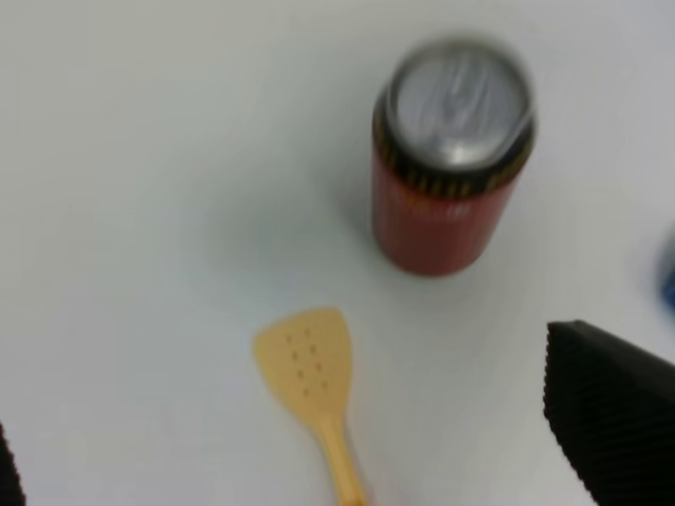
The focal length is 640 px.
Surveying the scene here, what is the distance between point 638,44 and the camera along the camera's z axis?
38.4 cm

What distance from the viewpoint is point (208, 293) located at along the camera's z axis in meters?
0.340

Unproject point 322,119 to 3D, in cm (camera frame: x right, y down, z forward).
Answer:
(-1.0, -7.8, 37.3)

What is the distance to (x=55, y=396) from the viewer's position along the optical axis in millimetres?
331

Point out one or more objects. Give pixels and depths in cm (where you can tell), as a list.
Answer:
- can (452, 159): 24.7 cm
- scoop (306, 359)

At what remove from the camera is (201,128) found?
37.3 cm

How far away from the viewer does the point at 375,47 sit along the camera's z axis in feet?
1.278

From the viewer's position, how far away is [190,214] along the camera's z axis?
355mm

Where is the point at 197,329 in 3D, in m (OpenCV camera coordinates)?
(-0.073, 0.039, 0.334)

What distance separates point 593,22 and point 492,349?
0.213 metres

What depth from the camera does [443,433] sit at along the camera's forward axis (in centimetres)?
31.6

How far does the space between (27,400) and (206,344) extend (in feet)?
0.311

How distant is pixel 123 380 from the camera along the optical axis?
32.8cm

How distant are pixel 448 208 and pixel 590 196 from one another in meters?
0.122

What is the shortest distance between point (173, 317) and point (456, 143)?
0.175 metres
